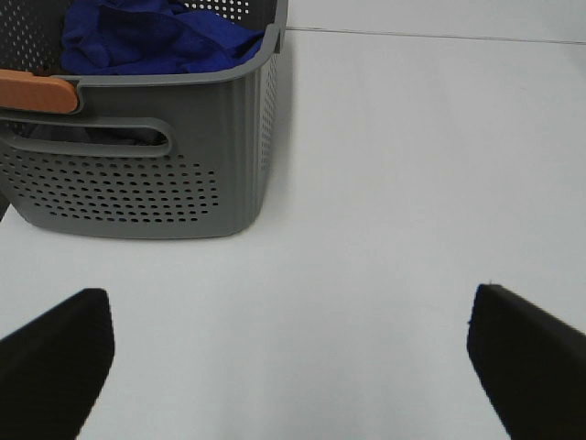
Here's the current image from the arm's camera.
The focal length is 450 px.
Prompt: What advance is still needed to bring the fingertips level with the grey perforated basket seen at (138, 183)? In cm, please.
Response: 24.1 centimeters.

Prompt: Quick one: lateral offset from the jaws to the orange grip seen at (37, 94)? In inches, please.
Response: 6.1 inches left.

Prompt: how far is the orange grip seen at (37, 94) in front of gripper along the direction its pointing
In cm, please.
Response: 18.7 centimeters.

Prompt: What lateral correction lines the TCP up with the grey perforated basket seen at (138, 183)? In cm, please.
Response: 11.8 centimeters left.

